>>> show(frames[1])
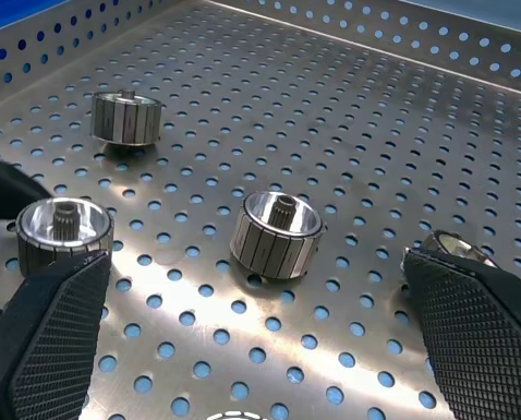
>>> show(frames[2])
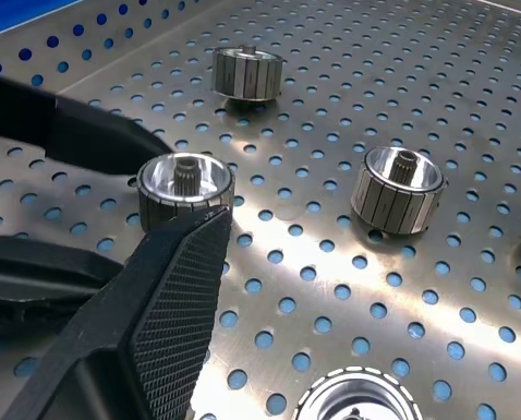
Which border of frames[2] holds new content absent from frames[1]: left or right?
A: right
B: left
B
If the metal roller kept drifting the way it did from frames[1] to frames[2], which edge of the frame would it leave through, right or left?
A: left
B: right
B
